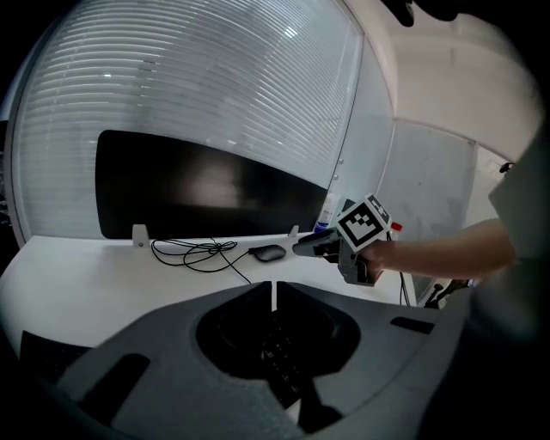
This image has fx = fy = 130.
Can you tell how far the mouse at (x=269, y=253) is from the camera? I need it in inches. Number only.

14.8

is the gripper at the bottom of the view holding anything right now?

no, it doesn't look like it's holding anything.

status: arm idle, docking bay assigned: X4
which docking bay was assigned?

the assigned docking bay is X4.

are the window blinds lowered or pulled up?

the blinds are lowered over the window.

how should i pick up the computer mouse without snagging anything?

grip it gently by the sides and keep its cable clear so it doesn't get tugged.

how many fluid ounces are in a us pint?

there are 16 us fluid ounces in a us pint.

